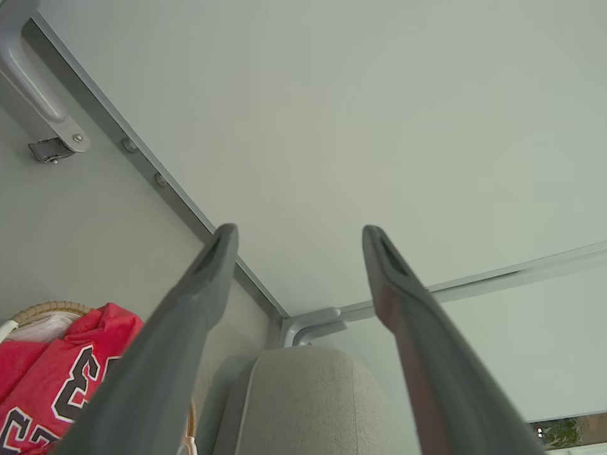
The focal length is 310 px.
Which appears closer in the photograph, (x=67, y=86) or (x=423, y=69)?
(x=423, y=69)

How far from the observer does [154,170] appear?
2.451 ft

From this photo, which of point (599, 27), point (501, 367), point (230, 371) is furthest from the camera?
point (501, 367)

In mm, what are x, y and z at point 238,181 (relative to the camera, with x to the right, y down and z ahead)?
(-143, -104, 675)

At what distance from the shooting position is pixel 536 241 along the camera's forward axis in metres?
0.728

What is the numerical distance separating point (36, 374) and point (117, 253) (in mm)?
321

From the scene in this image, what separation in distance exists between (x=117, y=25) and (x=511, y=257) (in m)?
0.972

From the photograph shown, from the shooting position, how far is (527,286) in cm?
83.1

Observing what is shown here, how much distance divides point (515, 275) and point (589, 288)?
21.0cm

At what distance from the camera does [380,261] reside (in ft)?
0.292

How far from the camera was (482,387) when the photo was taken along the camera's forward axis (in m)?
0.058

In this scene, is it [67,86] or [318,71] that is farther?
[67,86]

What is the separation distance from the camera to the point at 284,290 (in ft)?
2.971

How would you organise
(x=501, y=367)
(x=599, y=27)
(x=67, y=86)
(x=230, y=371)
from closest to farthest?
(x=599, y=27)
(x=67, y=86)
(x=230, y=371)
(x=501, y=367)

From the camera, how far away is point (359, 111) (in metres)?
0.558

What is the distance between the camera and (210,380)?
0.705 m

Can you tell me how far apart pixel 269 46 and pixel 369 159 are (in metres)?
0.280

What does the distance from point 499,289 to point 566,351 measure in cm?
43.8

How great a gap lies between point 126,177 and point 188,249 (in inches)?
8.86

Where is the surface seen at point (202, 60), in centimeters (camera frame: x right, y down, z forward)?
(-17.5, -29.3, 51.7)

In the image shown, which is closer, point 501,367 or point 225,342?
point 225,342

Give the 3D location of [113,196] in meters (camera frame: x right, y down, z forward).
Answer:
(-0.390, -0.064, 0.613)

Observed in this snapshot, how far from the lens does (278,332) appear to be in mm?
1055
